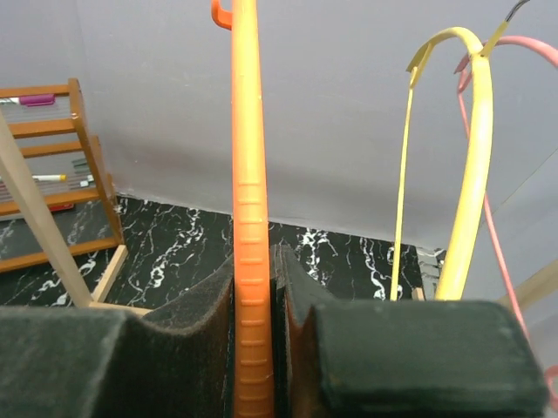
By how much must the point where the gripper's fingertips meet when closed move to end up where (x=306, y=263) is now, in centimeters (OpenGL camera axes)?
(6.4, -9.0, -56.4)

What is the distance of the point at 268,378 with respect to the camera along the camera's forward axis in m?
0.09

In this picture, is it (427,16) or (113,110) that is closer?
(427,16)

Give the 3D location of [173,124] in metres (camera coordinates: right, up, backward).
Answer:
(-0.194, 0.162, -0.628)

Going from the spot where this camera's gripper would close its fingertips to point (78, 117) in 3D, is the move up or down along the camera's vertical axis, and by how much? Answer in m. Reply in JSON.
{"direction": "up", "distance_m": 0.141}

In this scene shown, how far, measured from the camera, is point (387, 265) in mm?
741

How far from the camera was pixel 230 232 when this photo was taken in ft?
2.41

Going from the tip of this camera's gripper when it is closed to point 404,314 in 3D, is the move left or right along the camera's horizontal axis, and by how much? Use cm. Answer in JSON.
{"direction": "right", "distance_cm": 2.0}

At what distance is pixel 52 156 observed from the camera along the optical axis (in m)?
0.59

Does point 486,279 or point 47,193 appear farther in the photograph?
point 486,279

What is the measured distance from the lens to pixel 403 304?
34mm

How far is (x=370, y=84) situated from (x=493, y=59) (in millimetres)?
168

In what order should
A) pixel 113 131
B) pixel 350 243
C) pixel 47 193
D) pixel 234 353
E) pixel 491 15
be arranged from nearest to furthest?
pixel 234 353, pixel 491 15, pixel 47 193, pixel 113 131, pixel 350 243

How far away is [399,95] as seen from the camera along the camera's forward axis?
543 millimetres

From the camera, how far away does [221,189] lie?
2.398ft

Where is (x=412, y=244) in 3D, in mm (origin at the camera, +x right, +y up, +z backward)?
(309, -74, -793)

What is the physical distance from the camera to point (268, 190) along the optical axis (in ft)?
2.36

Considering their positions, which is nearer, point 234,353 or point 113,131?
point 234,353

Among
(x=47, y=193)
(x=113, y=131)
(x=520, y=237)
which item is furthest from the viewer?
(x=113, y=131)

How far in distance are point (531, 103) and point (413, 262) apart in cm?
37.8

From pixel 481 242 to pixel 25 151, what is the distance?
0.88 m

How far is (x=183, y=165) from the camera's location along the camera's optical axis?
695 millimetres

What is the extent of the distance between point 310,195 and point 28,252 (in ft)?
1.81

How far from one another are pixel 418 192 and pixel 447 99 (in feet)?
0.66

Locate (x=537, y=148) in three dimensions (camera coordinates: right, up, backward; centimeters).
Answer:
(42.7, 10.6, -56.2)

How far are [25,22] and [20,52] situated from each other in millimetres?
60

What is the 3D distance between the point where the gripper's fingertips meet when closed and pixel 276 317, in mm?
50
